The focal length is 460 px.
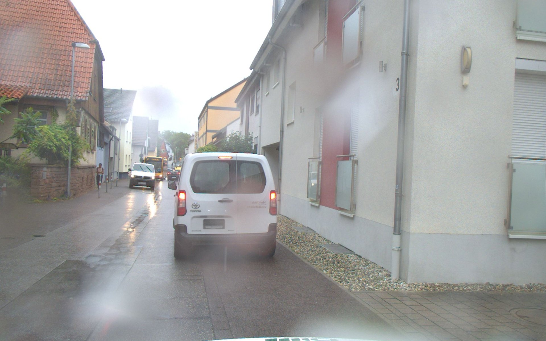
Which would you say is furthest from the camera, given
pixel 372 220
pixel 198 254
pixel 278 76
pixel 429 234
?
pixel 278 76

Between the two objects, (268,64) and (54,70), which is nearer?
(268,64)

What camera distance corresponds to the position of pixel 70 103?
2063cm

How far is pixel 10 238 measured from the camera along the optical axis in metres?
9.19

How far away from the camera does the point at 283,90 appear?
661 inches

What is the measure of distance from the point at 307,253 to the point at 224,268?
1.86 meters

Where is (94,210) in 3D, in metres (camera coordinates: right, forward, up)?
(-6.35, 15.98, -1.41)

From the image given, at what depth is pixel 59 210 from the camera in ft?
50.2

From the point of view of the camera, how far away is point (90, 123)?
82.4 feet

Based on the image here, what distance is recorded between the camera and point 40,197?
57.1 feet

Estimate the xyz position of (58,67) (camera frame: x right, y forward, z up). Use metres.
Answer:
(-10.43, 21.83, 4.53)

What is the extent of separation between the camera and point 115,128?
45.8m

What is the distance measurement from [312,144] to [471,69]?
6.18 meters

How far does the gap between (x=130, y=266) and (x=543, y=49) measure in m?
7.08

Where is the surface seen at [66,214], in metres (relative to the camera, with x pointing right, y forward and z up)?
(-6.42, 13.99, -1.35)

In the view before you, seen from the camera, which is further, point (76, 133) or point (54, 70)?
point (54, 70)

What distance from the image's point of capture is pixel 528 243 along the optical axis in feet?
22.5

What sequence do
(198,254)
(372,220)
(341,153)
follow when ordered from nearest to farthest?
1. (198,254)
2. (372,220)
3. (341,153)

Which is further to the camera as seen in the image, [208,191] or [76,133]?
[76,133]

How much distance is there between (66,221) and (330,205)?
7105 millimetres

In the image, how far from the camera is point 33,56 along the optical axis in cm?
2173

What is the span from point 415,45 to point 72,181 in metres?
17.7

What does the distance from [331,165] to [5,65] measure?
17.7 m
